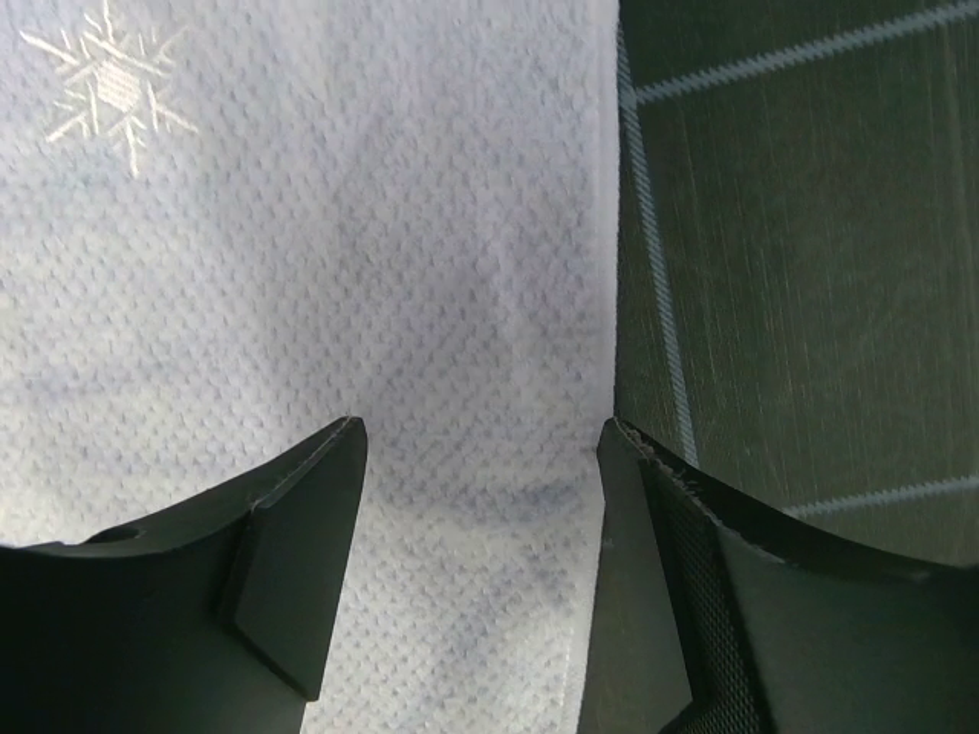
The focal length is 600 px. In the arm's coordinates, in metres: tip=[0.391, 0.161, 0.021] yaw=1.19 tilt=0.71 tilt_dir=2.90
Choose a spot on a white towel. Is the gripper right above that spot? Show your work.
White towel: at (291, 214)
Going straight down, the gripper lands at: (482, 434)
Gap right in the picture ≈ -0.048 m
Gap up in the picture ≈ 0.054 m
Picture right, in the arm's axes = (cos(yaw), sin(yaw)) = (cos(1.19), sin(1.19)) = (0.372, 0.928)
Picture up, in the arm's axes = (-sin(yaw), cos(yaw)) = (-0.928, 0.372)
Move = gap right · picture right + gap up · picture up = -0.048 · (0.372, 0.928) + 0.054 · (-0.928, 0.372) = (-0.068, -0.024) m
New position = tip + move = (0.391, 0.161) + (-0.068, -0.024) = (0.323, 0.137) m
Distance to move = √((-0.068)² + (-0.024)²) = 0.072 m
Lined up (within 0.02 m)? 0.072 ≥ 0.02, so no
